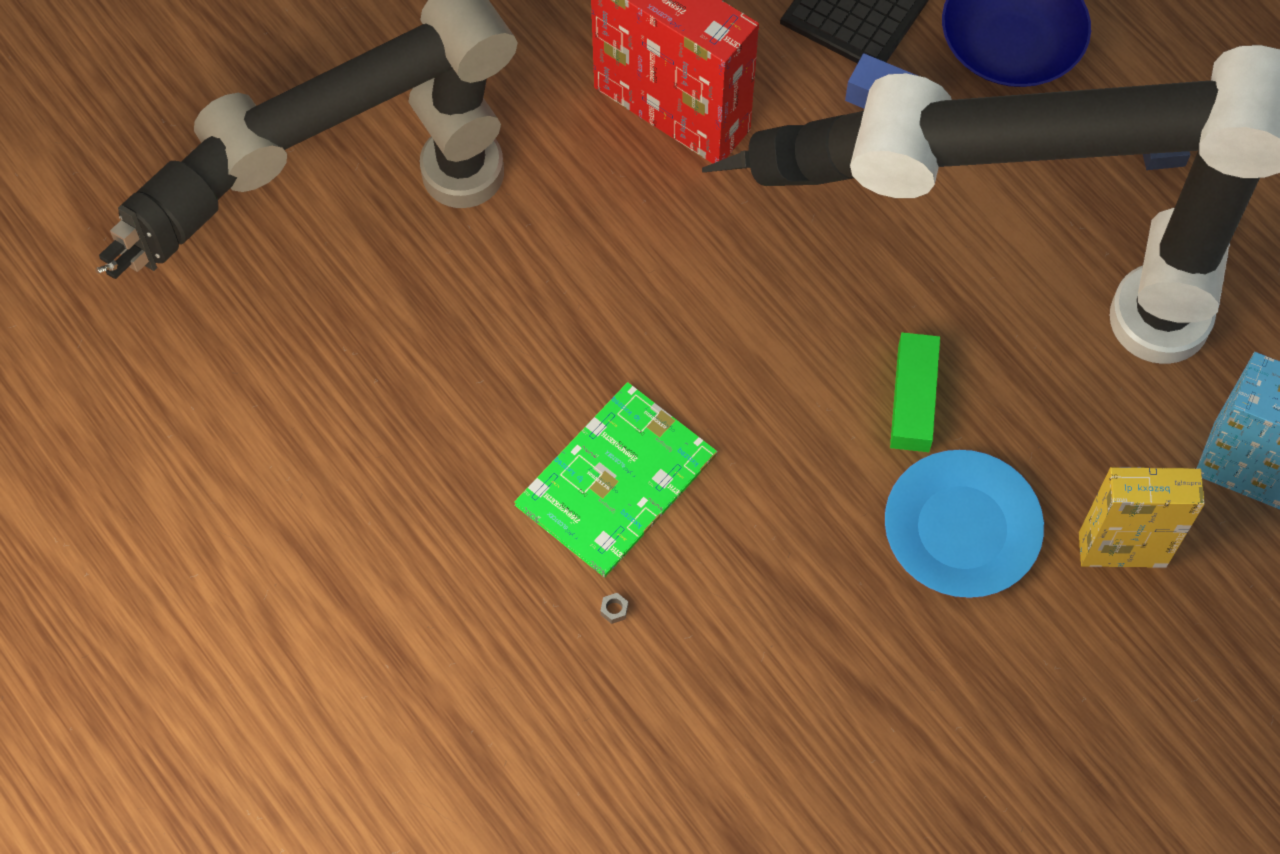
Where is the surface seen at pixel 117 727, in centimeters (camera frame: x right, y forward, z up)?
(-52.2, 222.5, -30.0)

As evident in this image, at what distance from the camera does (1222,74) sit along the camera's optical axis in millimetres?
2023

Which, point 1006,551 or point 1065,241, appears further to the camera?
point 1065,241

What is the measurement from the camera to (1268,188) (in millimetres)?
2477

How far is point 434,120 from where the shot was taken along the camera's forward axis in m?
2.344

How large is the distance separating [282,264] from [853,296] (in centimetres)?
62.5

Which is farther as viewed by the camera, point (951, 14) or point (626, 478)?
point (951, 14)

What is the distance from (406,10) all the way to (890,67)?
0.562 meters

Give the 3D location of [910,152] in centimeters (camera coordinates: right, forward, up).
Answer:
(25.6, 210.3, 25.9)

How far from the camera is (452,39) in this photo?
2.227 meters

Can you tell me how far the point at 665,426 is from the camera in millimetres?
2349

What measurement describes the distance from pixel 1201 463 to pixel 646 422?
1.896 ft

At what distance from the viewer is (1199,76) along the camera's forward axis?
8.327 ft

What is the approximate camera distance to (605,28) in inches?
94.69

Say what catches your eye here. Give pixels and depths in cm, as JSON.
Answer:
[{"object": "plate", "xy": [964, 523], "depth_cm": 230.9}]

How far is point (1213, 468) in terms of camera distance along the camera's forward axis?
230.5 centimetres

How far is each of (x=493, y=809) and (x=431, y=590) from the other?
0.784 ft
